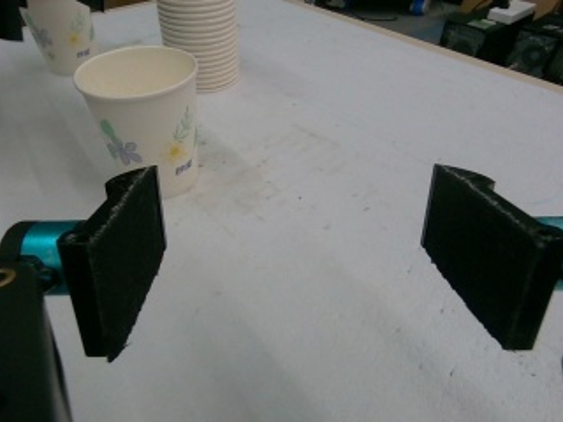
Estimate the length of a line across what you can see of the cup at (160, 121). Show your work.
Real size ≈ 5.6 cm
Edge pixels: (98, 123), (196, 121)
Size in pixels = sqrt((196 - 98)^2 + (123 - 121)^2) = 98 px
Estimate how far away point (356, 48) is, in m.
0.455
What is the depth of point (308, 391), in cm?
16.6
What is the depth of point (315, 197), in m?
0.258
